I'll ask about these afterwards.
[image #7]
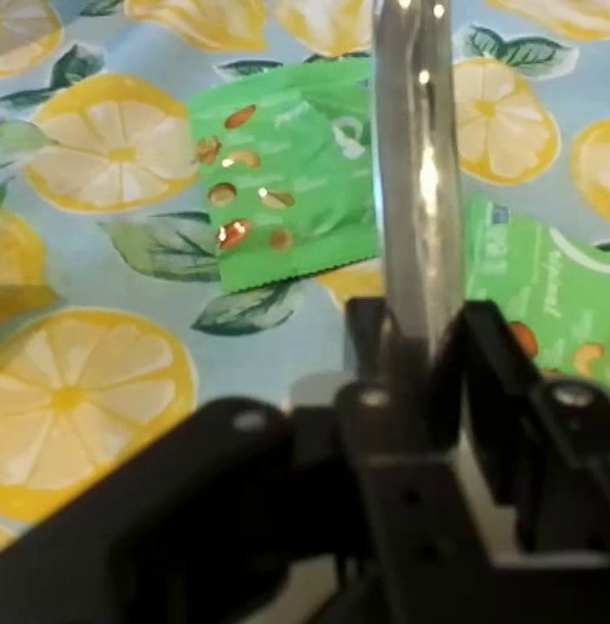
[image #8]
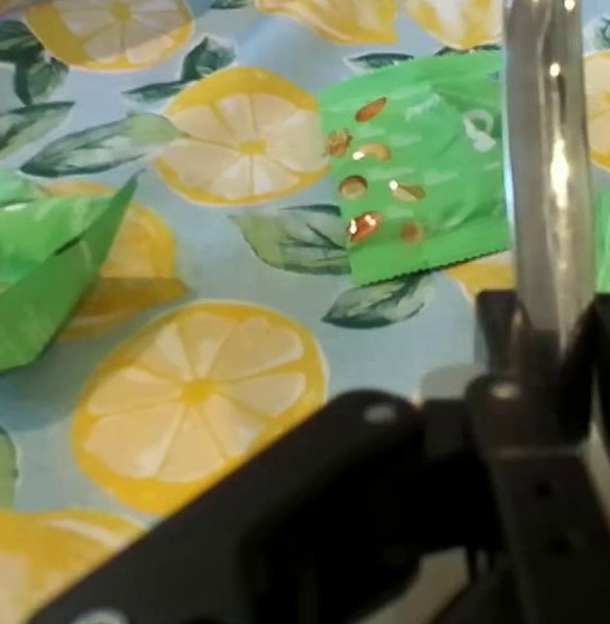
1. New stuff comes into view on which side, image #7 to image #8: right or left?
left
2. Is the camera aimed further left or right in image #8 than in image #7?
left
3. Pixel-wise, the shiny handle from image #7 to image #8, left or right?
right
